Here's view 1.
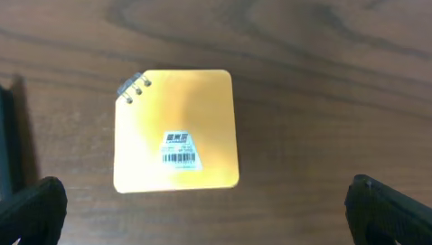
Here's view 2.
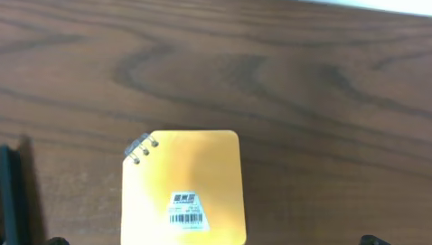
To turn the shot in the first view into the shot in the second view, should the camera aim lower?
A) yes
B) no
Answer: B
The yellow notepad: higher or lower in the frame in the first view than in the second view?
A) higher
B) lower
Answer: A
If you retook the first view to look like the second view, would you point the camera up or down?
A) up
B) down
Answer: A
